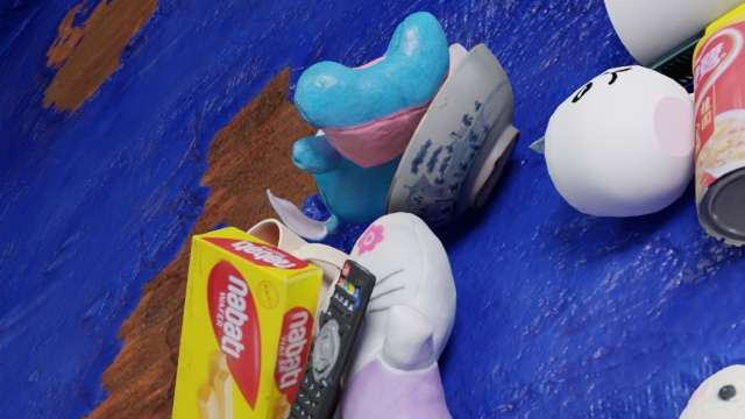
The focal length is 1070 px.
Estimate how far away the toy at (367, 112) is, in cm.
84.8
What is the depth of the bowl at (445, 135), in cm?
79.4
